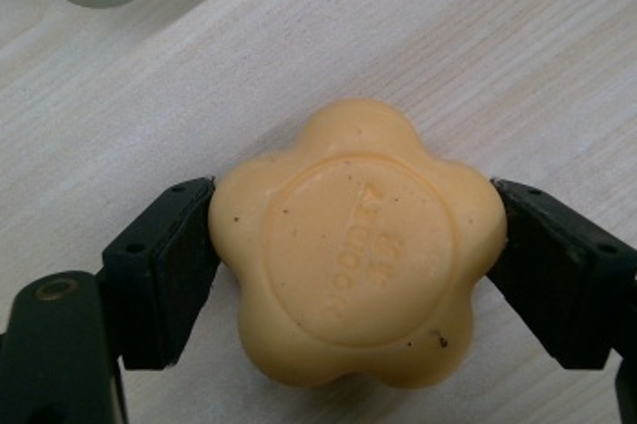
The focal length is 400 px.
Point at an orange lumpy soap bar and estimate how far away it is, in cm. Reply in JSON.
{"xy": [356, 225], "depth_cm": 7.0}
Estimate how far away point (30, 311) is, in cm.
6.1
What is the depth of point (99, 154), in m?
0.114
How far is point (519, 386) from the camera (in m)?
0.114
